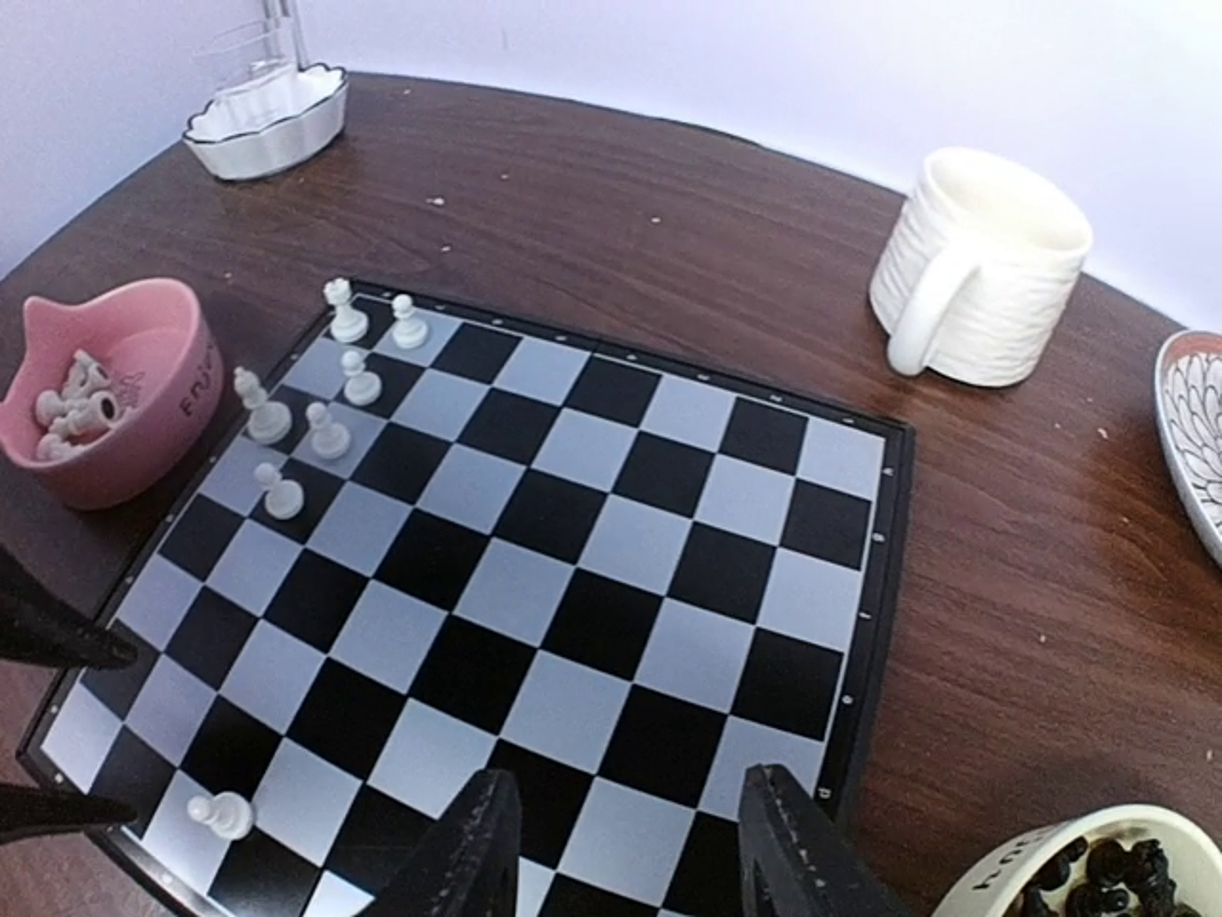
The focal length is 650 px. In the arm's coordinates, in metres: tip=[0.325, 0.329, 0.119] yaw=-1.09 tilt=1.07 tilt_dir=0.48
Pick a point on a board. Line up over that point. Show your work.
Board: at (592, 568)
Where the gripper would land: (632, 838)
Offset right in the image ≈ -0.012 m
Offset up in the image ≈ 0.089 m
Image right, in the arm's axes = (cos(yaw), sin(yaw)) = (cos(-1.09), sin(-1.09)) = (0.462, -0.887)
Image up, in the arm's axes = (-sin(yaw), cos(yaw)) = (0.887, 0.462)
Move = offset right × image right + offset up × image up = -0.012 × (0.462, -0.887) + 0.089 × (0.887, 0.462) = (0.073, 0.052) m
New position = tip + move = (0.325, 0.329) + (0.073, 0.052) = (0.398, 0.381) m
Distance to move = √(0.073² + 0.052²) = 0.090 m
Lined up before the move (within 0.02 m)? 0.090 ≥ 0.02, so no
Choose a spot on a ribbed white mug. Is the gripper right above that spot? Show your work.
Ribbed white mug: at (978, 272)
Where the gripper would land: (632, 838)
Offset right in the image ≈ 0.153 m
Offset up in the image ≈ 0.198 m
Image right, in the arm's axes = (cos(yaw), sin(yaw)) = (cos(-1.09), sin(-1.09)) = (0.462, -0.887)
Image up, in the arm's axes = (-sin(yaw), cos(yaw)) = (0.887, 0.462)
Move = offset right × image right + offset up × image up = 0.153 × (0.462, -0.887) + 0.198 × (0.887, 0.462) = (0.246, -0.044) m
New position = tip + move = (0.325, 0.329) + (0.246, -0.044) = (0.571, 0.285) m
Distance to move = √(0.246² + (-0.044)²) = 0.250 m
Lined up (within 0.02 m)? 0.250 ≥ 0.02, so no
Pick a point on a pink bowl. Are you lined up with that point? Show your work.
Pink bowl: at (142, 329)
Where the gripper would land: (632, 838)
Offset right in the image ≈ -0.277 m
Offset up in the image ≈ 0.226 m
Image right, in the arm's axes = (cos(yaw), sin(yaw)) = (cos(-1.09), sin(-1.09)) = (0.462, -0.887)
Image up, in the arm's axes = (-sin(yaw), cos(yaw)) = (0.887, 0.462)
Move = offset right × image right + offset up × image up = -0.277 × (0.462, -0.887) + 0.226 × (0.887, 0.462) = (0.072, 0.350) m
New position = tip + move = (0.325, 0.329) + (0.072, 0.350) = (0.397, 0.679) m
Distance to move = √(0.072² + 0.350²) = 0.357 m
Lined up (within 0.02 m)? 0.357 ≥ 0.02, so no
